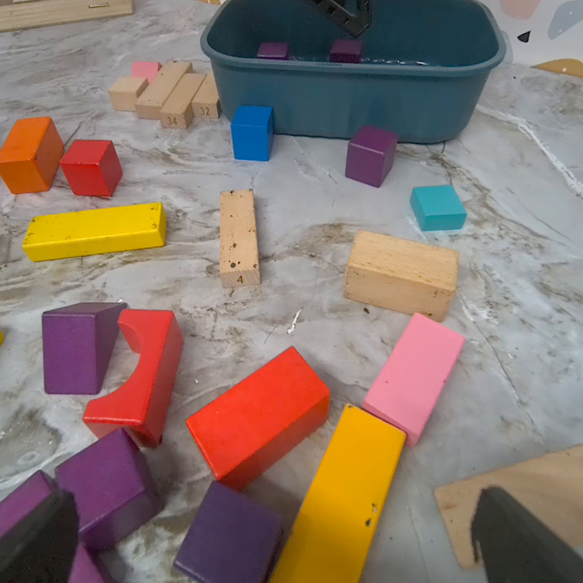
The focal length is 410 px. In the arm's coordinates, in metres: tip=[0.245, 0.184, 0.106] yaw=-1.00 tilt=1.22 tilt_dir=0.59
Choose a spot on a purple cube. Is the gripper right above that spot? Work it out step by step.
Purple cube: at (228, 549)
Going straight down, the gripper lands at: (290, 578)
Gap right in the picture ≈ -0.022 m
Gap up in the picture ≈ 0.006 m
Picture right, in the arm's axes = (cos(yaw), sin(yaw)) = (cos(-1.00), sin(-1.00)) = (0.540, -0.841)
Picture up, in the arm's axes = (-sin(yaw), cos(yaw)) = (0.841, 0.540)
Move = gap right * picture right + gap up * picture up = -0.022 * (0.540, -0.841) + 0.006 * (0.841, 0.540) = (-0.007, 0.022) m
Target = tip + move = (0.245, 0.184) + (-0.007, 0.022) = (0.238, 0.206) m
Distance to move = sqrt((-0.007)^2 + 0.022^2) = 0.023 m
Lined up (within 0.02 m)? 0.023 >= 0.02, so no
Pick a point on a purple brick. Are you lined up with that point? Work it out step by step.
Purple brick: at (78, 328)
Going straight down, the gripper lands at: (290, 578)
Gap right in the picture ≈ -0.110 m
Gap up in the picture ≈ 0.099 m
Picture right, in the arm's axes = (cos(yaw), sin(yaw)) = (cos(-1.00), sin(-1.00)) = (0.540, -0.841)
Picture up, in the arm's axes = (-sin(yaw), cos(yaw)) = (0.841, 0.540)
Move = gap right * picture right + gap up * picture up = -0.110 * (0.540, -0.841) + 0.099 * (0.841, 0.540) = (0.024, 0.146) m
Target = tip + move = (0.245, 0.184) + (0.024, 0.146) = (0.269, 0.330) m
Distance to move = sqrt(0.024^2 + 0.146^2) = 0.148 m
Lined up (within 0.02 m)? 0.148 >= 0.02, so no
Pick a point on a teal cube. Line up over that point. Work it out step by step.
Teal cube: at (438, 207)
Going straight down, the gripper lands at: (290, 578)
Gap right in the picture ≈ 0.101 m
Gap up in the picture ≈ 0.196 m
Picture right, in the arm's axes = (cos(yaw), sin(yaw)) = (cos(-1.00), sin(-1.00)) = (0.540, -0.841)
Picture up, in the arm's axes = (-sin(yaw), cos(yaw)) = (0.841, 0.540)
Move = gap right * picture right + gap up * picture up = 0.101 * (0.540, -0.841) + 0.196 * (0.841, 0.540) = (0.219, 0.021) m
Target = tip + move = (0.245, 0.184) + (0.219, 0.021) = (0.464, 0.205) m
Distance to move = sqrt(0.219^2 + 0.021^2) = 0.220 m
Lined up before the move (within 0.02 m)? 0.220 >= 0.02, so no
